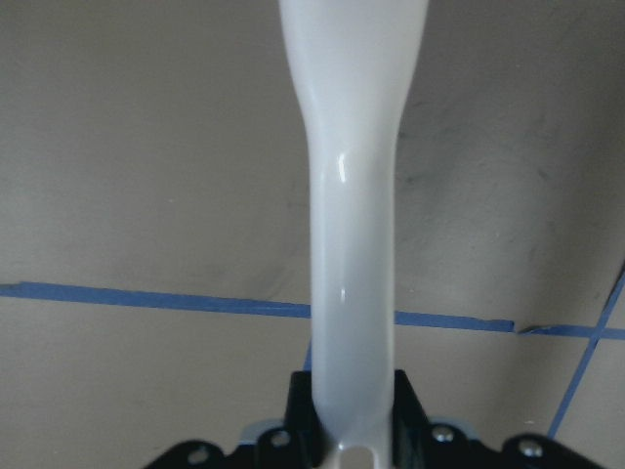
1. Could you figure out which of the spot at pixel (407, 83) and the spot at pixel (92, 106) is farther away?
spot at pixel (92, 106)
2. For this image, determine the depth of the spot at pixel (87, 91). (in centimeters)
21.9
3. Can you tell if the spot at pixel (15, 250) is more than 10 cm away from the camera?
Yes
